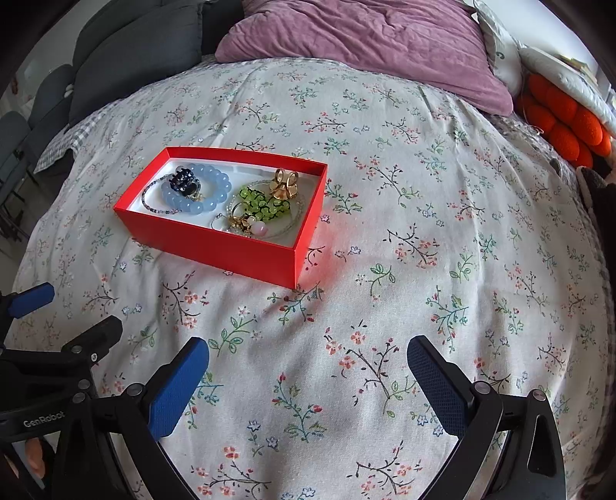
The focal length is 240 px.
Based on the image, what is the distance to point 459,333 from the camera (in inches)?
6.57

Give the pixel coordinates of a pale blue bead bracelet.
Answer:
(216, 192)

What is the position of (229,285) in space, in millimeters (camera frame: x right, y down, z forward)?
(-64, 12, 185)

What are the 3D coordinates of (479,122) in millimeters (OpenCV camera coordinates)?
(306, -266, 280)

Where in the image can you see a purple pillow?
(369, 41)

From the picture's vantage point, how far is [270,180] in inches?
7.67

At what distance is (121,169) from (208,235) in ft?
0.927

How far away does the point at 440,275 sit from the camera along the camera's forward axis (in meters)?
0.189

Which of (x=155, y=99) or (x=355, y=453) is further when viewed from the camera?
(x=155, y=99)

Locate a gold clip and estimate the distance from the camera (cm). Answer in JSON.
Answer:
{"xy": [284, 184], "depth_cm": 17.8}

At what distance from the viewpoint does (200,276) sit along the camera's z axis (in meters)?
0.186

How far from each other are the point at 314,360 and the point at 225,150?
196 mm

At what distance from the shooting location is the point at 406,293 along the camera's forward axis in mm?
181

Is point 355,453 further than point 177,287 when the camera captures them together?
No

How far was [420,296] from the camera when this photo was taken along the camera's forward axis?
181 mm

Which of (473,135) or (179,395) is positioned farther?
(473,135)

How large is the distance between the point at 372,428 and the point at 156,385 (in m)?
0.139

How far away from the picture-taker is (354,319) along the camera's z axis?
17.2cm

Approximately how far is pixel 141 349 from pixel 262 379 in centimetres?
11.1

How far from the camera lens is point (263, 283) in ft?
0.619

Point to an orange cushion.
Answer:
[565,130]

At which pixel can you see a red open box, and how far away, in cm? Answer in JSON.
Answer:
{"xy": [216, 245], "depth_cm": 16.0}
